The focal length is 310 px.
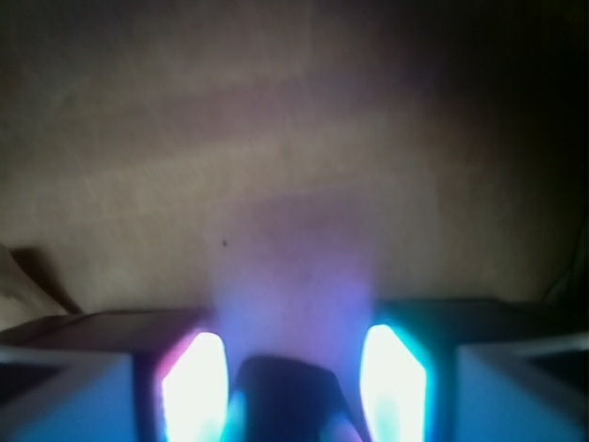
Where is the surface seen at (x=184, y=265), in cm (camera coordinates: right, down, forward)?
(-2.2, 0.9, 6.1)

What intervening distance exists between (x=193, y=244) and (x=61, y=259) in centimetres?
2.8

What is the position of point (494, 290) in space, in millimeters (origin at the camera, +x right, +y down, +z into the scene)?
(43, 15, 65)

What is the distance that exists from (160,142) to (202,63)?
16 mm

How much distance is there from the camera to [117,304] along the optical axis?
6.1 centimetres

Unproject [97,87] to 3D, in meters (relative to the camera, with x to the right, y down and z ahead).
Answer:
(-0.036, -0.025, 0.053)

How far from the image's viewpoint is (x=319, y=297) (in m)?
0.063

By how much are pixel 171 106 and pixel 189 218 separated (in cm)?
2.1

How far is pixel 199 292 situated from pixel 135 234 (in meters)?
0.017

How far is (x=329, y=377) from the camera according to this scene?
6.6 cm

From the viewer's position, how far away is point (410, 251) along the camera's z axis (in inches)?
2.44

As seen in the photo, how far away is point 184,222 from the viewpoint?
59 millimetres

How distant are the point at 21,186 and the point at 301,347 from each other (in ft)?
0.217

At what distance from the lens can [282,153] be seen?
0.188 feet

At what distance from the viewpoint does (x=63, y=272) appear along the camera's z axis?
0.059 metres

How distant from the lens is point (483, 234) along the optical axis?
0.204 ft

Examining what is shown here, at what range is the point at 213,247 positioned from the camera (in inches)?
2.37

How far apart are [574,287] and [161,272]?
89 mm
